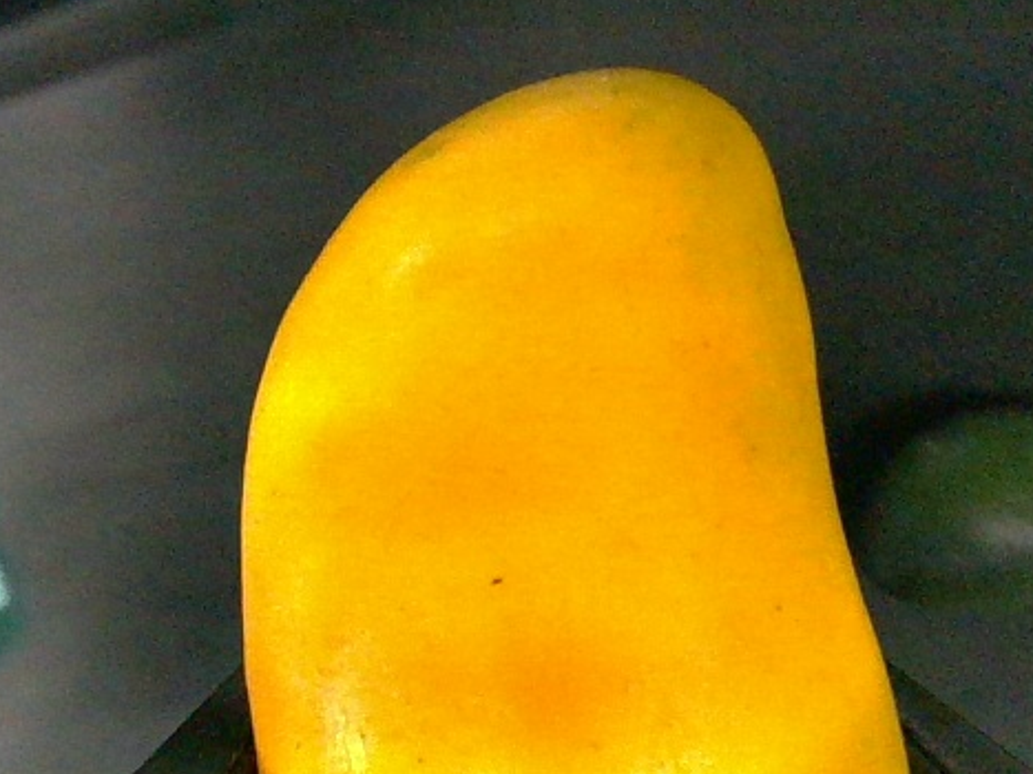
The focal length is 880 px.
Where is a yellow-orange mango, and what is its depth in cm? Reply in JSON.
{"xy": [558, 553], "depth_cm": 6.7}
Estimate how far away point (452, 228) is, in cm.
7.0
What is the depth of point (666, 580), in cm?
6.7
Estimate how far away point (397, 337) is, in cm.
6.9
